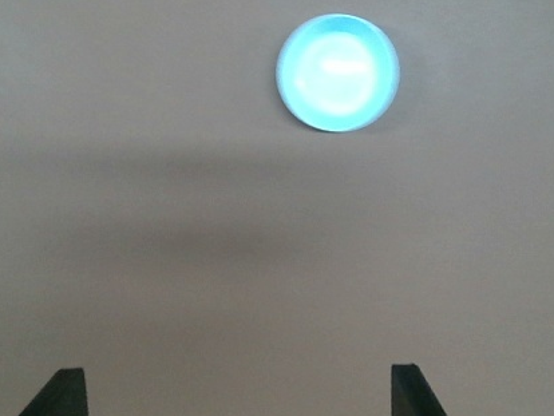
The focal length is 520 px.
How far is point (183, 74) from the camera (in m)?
0.59
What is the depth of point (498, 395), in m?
0.64
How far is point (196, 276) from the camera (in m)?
0.64
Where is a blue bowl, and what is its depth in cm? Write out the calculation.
Position in the image: (337, 72)
Edge pixels: (276, 72), (399, 72)
Size in pixels = 399 − 276 = 123 px
Actual size ≈ 13.4 cm
Distance = focal length × actual size / size in pixels = 520 × 13.4 / 123 = 56.7 cm
